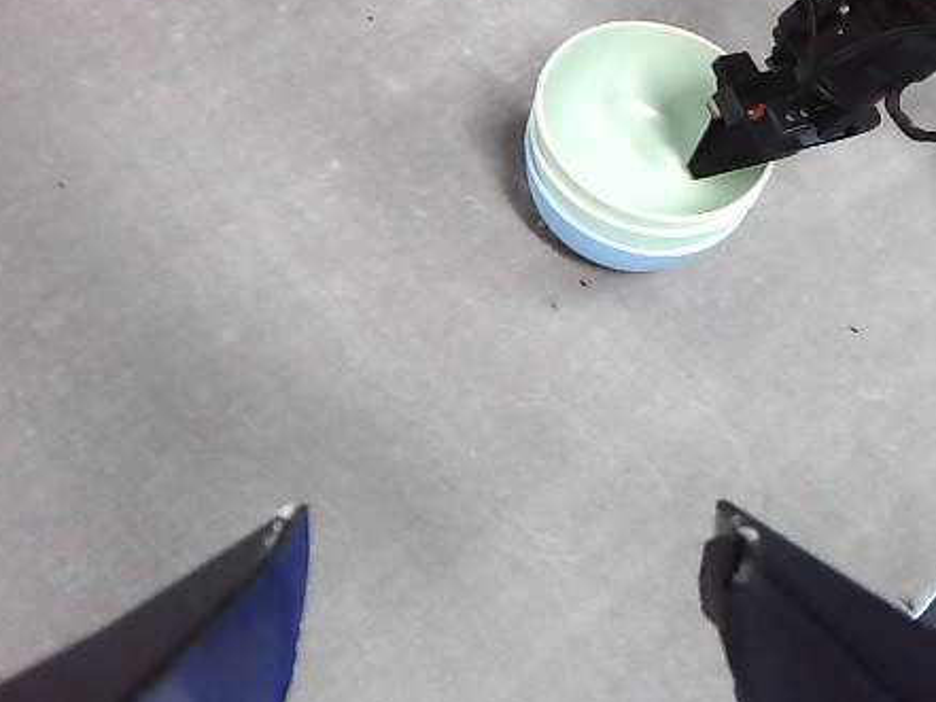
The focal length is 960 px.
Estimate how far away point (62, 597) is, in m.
0.464
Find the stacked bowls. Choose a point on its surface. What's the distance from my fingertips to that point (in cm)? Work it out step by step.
Where the fingertips would meet: at (509, 537), depth ≈ 13.3 cm
Stacked bowls: at (633, 151), depth ≈ 57.0 cm
Ahead = object depth - fingertip depth = 57.0 - 13.3 = 43.7 cm
Right of the fingertips ≈ 7.3 cm
Down from the fingertips ≈ -14.0 cm
Straight-line distance = sqrt(ahead^2 + right^2 + down^2) = sqrt(43.7^2 + 7.3^2 + (-14.0)^2) = 46.5 cm
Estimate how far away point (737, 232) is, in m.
0.611
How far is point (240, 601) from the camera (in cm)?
10.3
